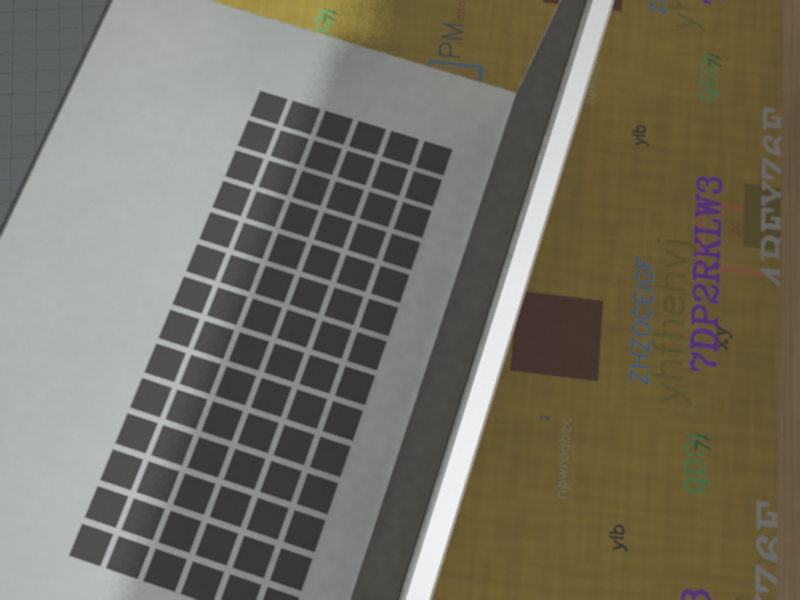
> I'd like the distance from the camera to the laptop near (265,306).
55.1 centimeters
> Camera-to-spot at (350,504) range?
52.2 centimeters
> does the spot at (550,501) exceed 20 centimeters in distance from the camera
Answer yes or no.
yes
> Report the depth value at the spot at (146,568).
51.1 centimeters
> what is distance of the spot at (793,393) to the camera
53.6 centimeters
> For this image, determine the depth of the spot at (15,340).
54.3 centimeters
